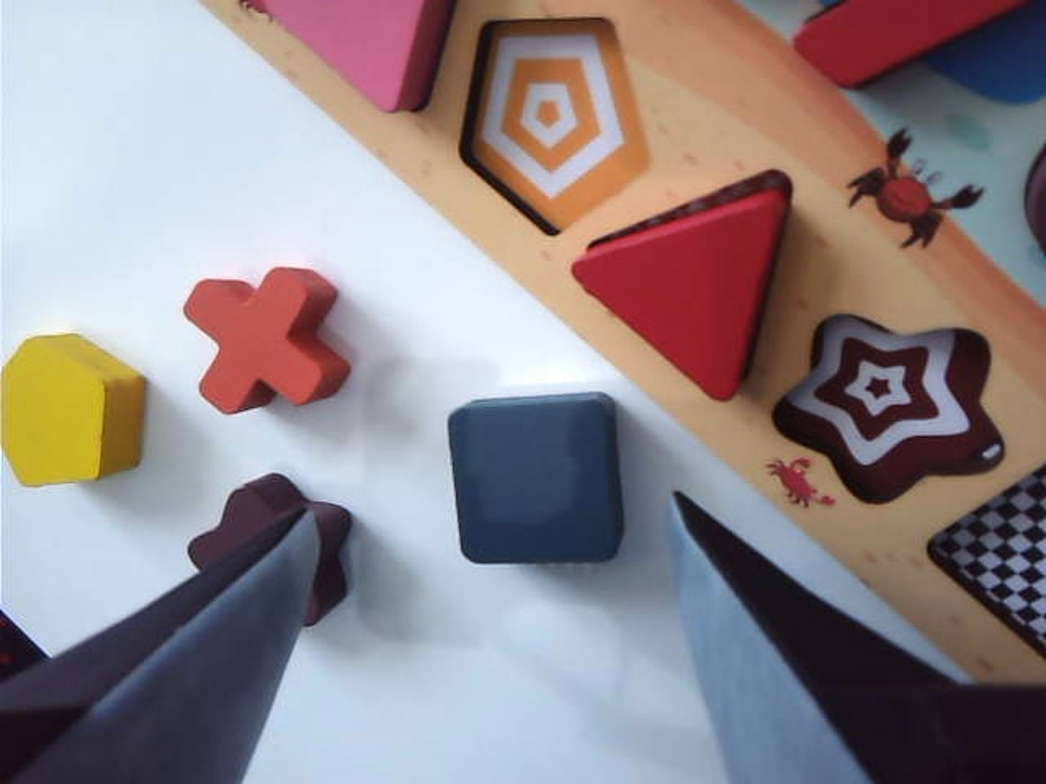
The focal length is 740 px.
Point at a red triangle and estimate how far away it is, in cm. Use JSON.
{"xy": [695, 276], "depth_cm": 12.5}
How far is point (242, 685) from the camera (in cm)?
9.6
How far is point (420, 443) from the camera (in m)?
0.163
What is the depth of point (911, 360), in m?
0.128
